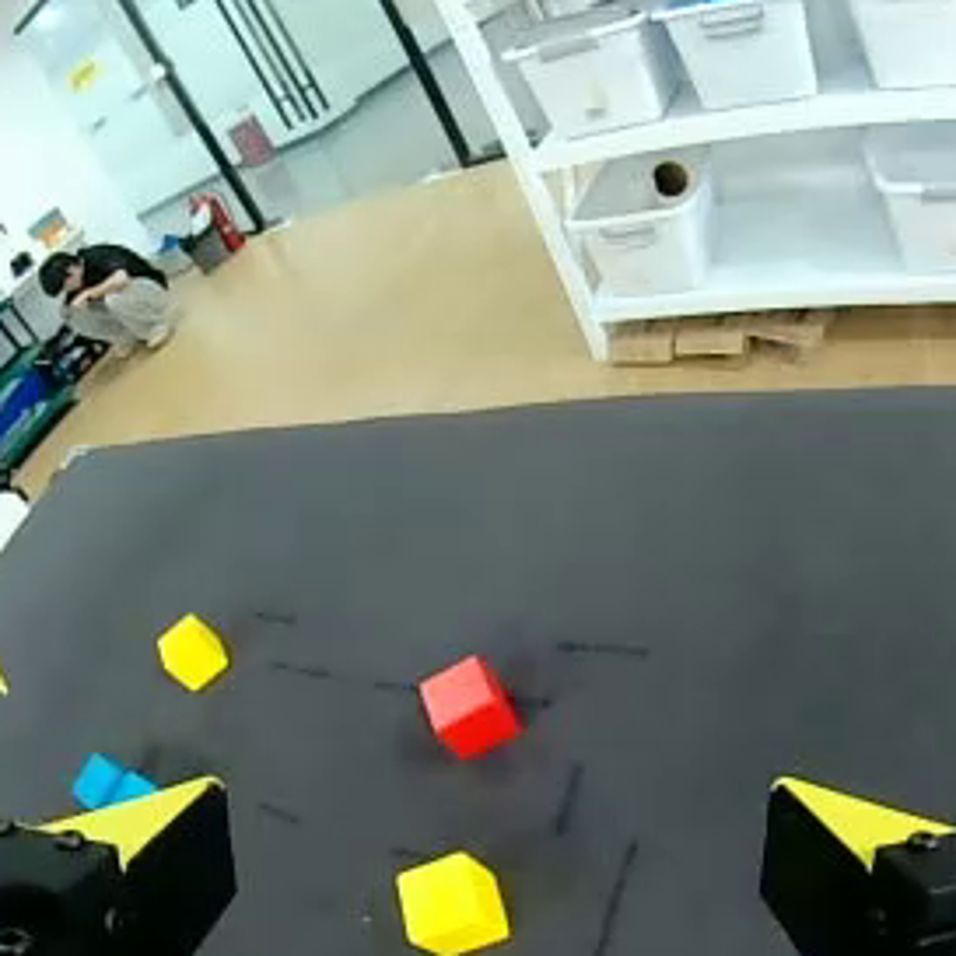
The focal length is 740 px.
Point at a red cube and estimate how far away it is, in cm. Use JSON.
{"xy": [467, 705], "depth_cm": 31.2}
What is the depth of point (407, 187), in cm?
363.2
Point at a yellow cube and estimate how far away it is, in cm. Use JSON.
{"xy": [449, 898], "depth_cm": 25.1}
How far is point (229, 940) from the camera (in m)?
0.301
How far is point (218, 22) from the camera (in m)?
3.095
